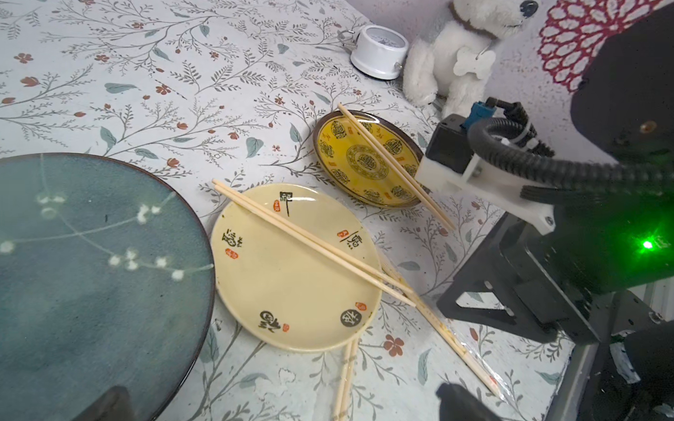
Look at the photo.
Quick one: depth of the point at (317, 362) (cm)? 23.6
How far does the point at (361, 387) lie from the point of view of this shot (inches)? 9.4
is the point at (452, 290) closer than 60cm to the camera yes
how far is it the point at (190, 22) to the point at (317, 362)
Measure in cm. 46.7
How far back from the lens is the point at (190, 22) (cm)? 45.2
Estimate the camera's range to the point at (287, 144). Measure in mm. 369
